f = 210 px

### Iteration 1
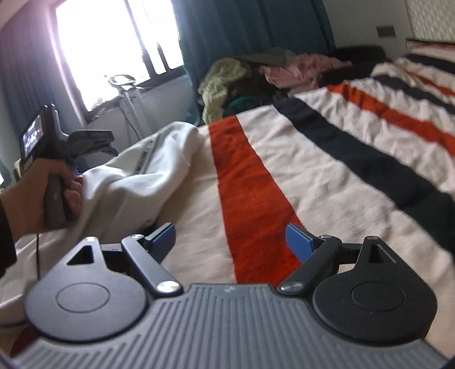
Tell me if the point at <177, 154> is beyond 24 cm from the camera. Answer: yes
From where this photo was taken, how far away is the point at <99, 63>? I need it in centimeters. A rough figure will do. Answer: 149 cm

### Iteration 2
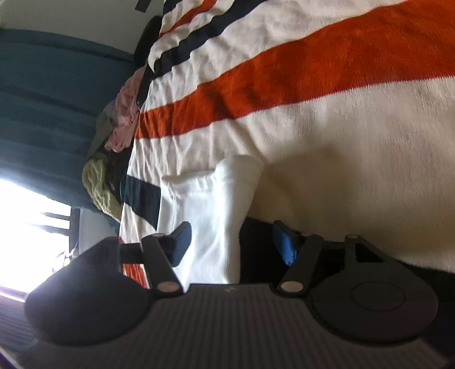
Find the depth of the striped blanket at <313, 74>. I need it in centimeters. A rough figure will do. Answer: 16 cm
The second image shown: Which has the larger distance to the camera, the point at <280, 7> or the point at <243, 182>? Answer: the point at <280, 7>
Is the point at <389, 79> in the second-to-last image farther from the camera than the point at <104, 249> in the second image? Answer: yes

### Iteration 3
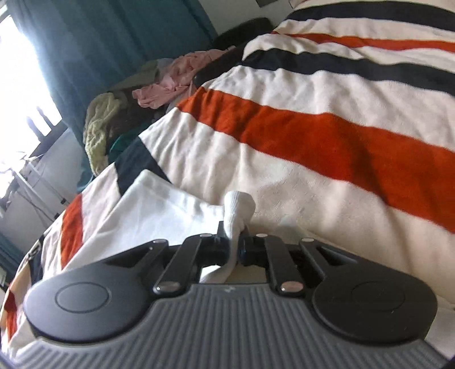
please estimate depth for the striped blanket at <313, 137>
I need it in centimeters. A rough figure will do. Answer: 22 cm
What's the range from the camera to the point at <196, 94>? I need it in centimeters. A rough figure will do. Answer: 46 cm

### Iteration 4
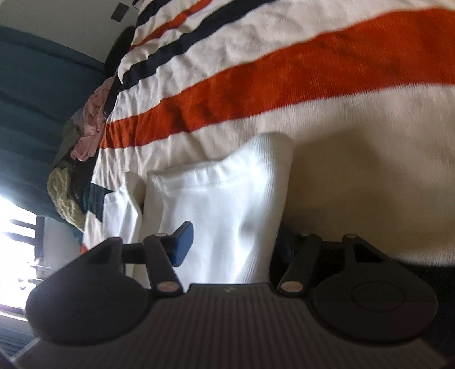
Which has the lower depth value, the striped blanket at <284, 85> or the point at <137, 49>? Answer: the striped blanket at <284, 85>
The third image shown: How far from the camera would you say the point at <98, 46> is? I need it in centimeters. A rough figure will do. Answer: 109 cm
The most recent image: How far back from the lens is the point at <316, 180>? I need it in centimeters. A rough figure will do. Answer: 14 cm
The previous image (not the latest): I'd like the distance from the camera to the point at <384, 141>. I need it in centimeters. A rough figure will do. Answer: 16 cm
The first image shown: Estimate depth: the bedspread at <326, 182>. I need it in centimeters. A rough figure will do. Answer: 28 cm
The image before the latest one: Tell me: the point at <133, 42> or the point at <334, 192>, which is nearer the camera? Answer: the point at <334, 192>
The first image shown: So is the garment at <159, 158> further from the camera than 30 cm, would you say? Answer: yes
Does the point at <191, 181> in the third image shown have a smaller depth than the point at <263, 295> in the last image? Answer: no
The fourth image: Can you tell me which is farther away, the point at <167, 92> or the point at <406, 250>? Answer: the point at <167, 92>
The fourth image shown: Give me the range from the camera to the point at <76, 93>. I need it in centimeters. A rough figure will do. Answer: 135 cm
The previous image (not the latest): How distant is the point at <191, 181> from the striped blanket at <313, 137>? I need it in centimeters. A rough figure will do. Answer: 16 cm
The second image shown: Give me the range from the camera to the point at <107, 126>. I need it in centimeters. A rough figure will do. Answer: 126 cm
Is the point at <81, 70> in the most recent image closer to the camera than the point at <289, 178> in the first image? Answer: no
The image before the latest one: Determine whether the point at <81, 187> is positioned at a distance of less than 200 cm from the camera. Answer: yes
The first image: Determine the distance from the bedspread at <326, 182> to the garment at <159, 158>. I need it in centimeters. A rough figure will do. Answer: 36 cm
